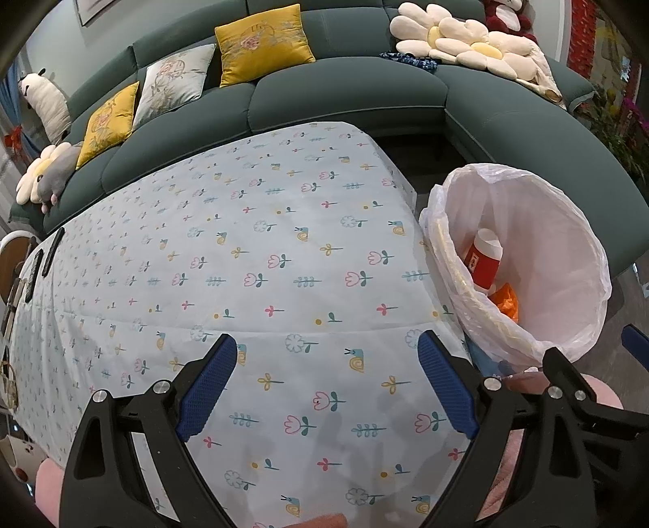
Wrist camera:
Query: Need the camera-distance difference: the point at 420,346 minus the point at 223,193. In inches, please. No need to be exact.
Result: -8 inches
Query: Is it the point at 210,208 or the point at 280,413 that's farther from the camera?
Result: The point at 210,208
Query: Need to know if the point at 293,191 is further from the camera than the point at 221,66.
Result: No
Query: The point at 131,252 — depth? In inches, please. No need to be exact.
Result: 11 inches
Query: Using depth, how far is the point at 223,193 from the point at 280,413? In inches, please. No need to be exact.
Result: 11 inches
